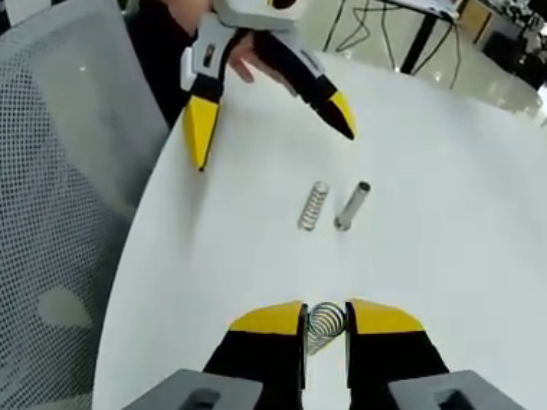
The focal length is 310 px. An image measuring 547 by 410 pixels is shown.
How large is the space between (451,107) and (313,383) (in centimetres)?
52.9

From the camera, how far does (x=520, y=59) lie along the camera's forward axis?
3048 mm

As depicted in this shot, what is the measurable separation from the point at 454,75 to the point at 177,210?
3.34 meters

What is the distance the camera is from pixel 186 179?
0.28 metres

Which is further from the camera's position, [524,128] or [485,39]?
[485,39]

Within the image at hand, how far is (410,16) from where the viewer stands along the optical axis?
10.061 feet

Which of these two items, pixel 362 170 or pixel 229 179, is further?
pixel 362 170

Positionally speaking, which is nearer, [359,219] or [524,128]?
[359,219]

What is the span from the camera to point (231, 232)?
0.852ft

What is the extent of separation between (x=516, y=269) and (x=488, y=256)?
4.9cm

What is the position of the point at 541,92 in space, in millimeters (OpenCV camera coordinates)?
(4140, -1653, 3125)

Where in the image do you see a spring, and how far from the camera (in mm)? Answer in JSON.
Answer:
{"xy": [327, 324], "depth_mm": 123}

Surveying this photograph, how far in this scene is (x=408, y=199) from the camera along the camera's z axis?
0.32 metres

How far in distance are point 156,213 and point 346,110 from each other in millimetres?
202

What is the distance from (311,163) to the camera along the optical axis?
326 millimetres

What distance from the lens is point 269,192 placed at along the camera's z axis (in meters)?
0.29

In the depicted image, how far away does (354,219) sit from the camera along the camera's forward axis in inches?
11.42

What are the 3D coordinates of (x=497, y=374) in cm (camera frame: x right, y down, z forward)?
(20.1, 17.2, 19.8)
